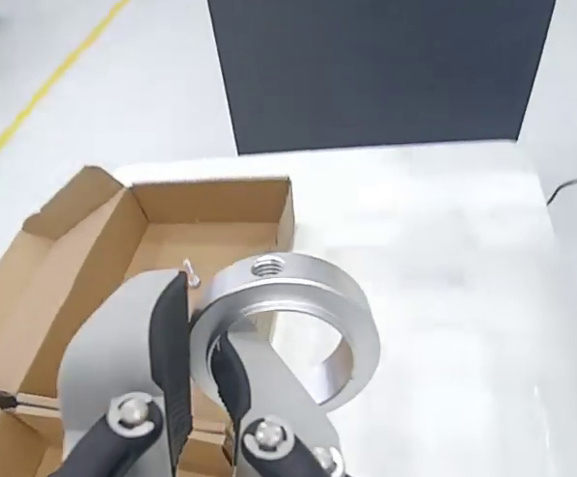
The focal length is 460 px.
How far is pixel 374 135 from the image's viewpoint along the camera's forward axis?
1.355 metres

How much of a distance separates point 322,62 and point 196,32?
6.571 feet

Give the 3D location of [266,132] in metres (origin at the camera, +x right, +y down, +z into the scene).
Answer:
(-0.065, -0.296, 1.385)

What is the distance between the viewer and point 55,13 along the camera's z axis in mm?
3645

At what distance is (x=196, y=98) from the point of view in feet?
7.710

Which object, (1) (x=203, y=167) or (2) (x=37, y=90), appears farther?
(2) (x=37, y=90)

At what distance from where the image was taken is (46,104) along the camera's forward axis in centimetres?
252.0

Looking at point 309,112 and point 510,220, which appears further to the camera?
point 309,112

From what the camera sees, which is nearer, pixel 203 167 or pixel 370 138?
pixel 203 167

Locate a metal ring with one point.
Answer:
(287,315)

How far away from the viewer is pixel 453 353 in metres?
0.445

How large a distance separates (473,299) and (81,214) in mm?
510

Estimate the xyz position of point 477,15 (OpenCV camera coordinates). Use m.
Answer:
(0.388, -0.460, 1.114)

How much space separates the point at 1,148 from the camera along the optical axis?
7.430 ft

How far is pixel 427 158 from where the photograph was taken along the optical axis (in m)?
0.657

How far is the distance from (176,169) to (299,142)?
72.5cm

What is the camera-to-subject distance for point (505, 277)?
0.504 meters

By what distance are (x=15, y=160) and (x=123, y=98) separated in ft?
2.122
